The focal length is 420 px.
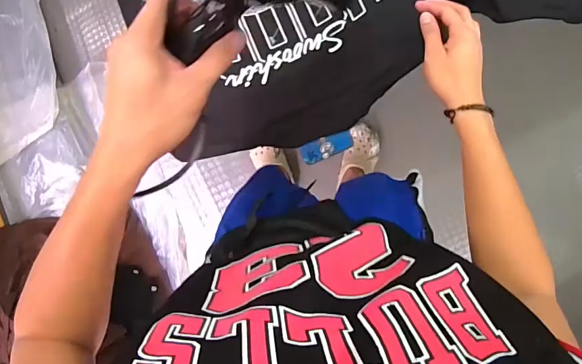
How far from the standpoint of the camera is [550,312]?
32.2 centimetres

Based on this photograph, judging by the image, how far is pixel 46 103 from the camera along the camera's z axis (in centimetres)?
131.5

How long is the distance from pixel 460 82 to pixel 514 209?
147 mm

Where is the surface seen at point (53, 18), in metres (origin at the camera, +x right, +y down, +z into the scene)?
(-1.006, -0.643, 1.427)

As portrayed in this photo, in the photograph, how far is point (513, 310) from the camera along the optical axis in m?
0.278

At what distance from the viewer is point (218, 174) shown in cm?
145.8

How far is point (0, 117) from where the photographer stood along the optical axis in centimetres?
133.4

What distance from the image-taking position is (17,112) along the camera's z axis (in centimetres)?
132.4

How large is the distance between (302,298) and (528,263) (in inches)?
9.18

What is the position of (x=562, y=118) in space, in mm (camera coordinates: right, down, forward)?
(1019, -217, 1308)

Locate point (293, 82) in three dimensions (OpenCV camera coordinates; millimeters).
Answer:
(2, -134, 550)

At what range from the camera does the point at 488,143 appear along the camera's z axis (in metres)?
0.404

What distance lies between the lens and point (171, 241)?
4.895 ft

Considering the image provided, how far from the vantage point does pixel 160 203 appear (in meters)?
1.481

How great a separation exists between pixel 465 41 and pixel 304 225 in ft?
1.024

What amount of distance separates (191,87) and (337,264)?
197 millimetres
